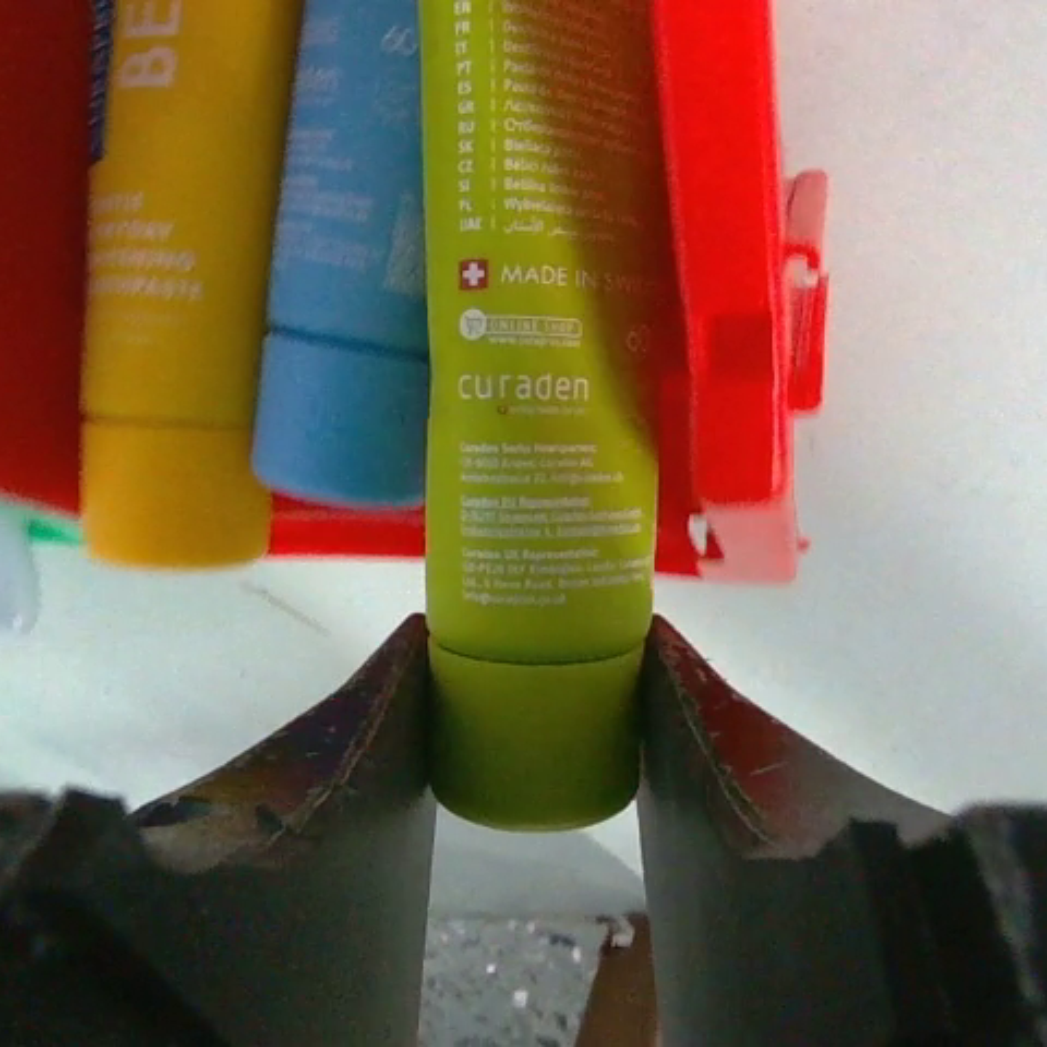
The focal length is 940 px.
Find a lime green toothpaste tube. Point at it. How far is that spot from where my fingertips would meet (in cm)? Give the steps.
Where the fingertips would meet: pixel (536, 635), depth ≈ 14.9 cm
Lime green toothpaste tube: pixel (542, 129), depth ≈ 11.0 cm
Forward = object depth − fingertip depth = 11.0 − 14.9 = -3.9 cm
Right of the fingertips ≈ 0.1 cm
Down from the fingertips ≈ -6.4 cm
Total distance = √(forward² + right² + down²) = √((-3.9)² + 0.1² + (-6.4)²) = 7.5 cm
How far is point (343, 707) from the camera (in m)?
0.104
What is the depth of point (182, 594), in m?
0.241
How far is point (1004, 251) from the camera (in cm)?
15.0
